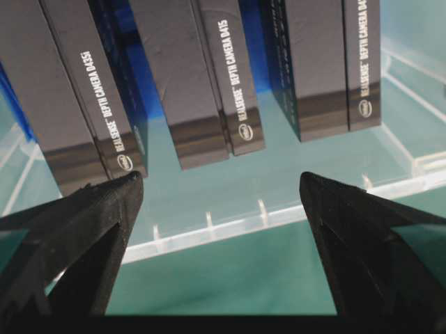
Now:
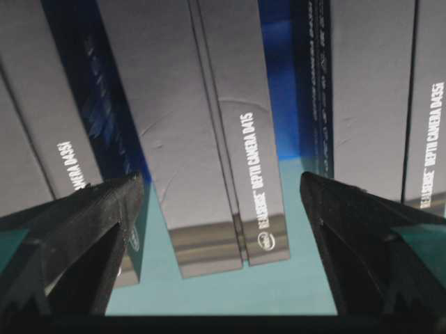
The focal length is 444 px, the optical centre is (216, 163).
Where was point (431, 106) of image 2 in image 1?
[359, 8]
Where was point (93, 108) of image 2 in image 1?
[104, 31]
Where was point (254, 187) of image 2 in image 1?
[232, 84]
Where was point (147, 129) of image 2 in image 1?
[148, 38]
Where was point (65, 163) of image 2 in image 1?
[87, 69]
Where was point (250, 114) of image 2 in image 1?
[225, 21]
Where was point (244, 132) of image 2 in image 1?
[222, 36]
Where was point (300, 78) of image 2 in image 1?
[264, 13]
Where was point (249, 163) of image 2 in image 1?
[227, 62]
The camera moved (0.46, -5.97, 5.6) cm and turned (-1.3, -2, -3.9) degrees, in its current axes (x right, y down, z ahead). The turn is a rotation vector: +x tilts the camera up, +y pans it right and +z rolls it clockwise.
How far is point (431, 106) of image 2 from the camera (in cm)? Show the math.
Same point in image 1: (359, 8)
Lens distortion: small
Corrected for the turn = (359, 8) rotated by (1.3, 2, 3.9) degrees = (388, 5)
Shift in y = 5 - 106 = -101 px
Pixels from centre = 5 - 163 = -158 px
Depth = (focal length * move down - pixels from centre * move ahead) / shift = (444 * (-5.97) - (-158) * 5.6) / (-101) = (-2650.68 - (-884.8)) / (-101) = -1765.88 / (-101) = 17.5 cm
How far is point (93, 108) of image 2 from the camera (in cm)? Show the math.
Same point in image 1: (104, 31)
Lens distortion: small
Corrected for the turn = (104, 31) rotated by (1.3, 2, 3.9) degrees = (129, 14)
Shift in y = 14 - 108 = -94 px
Pixels from centre = 14 - 163 = -149 px
Depth = (focal length * move down - pixels from centre * move ahead) / shift = (444 * (-5.97) - (-149) * 5.6) / (-94) = (-2650.68 - (-834.4)) / (-94) = -1816.28 / (-94) = 19.3 cm
